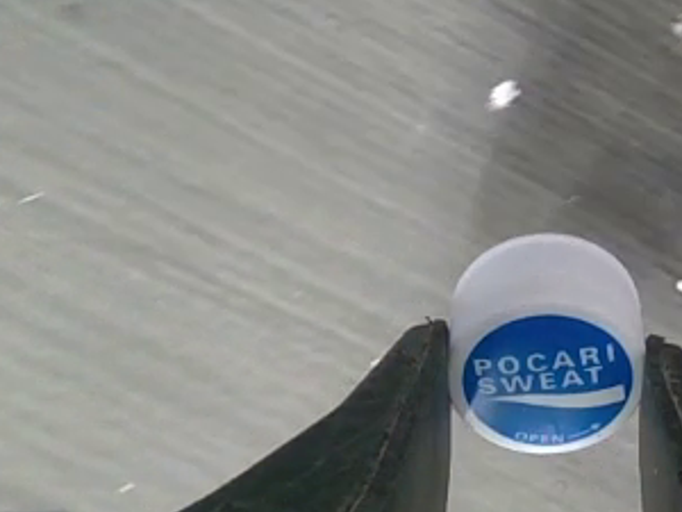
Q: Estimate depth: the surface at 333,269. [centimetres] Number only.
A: 18.3
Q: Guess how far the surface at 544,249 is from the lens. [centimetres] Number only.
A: 14.1
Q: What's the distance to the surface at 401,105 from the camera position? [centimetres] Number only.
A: 15.9
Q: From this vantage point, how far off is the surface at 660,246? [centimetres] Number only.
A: 15.8
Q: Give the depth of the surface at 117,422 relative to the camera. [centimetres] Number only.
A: 22.5
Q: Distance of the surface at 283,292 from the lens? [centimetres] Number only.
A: 19.0
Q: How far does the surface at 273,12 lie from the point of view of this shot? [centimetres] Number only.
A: 15.8
